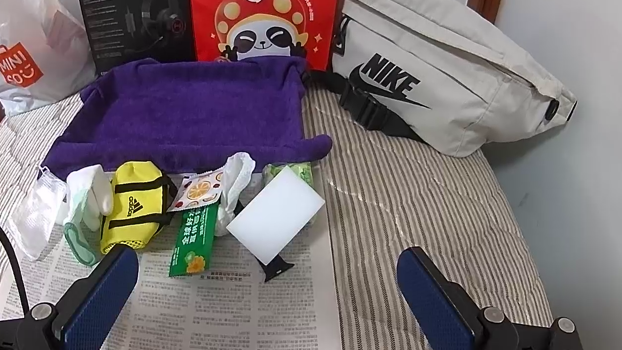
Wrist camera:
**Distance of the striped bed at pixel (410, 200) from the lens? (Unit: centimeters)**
Looks like 34.2 centimeters.

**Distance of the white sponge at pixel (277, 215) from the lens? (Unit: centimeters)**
Looks like 27.2 centimeters.

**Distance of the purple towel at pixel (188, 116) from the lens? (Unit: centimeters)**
Looks like 43.9 centimeters.

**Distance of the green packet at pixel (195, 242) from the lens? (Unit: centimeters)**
Looks like 28.1 centimeters.

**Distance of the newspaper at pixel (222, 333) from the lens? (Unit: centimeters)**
Looks like 23.1 centimeters.

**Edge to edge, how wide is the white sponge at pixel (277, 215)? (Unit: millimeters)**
My estimate is 52 millimeters.

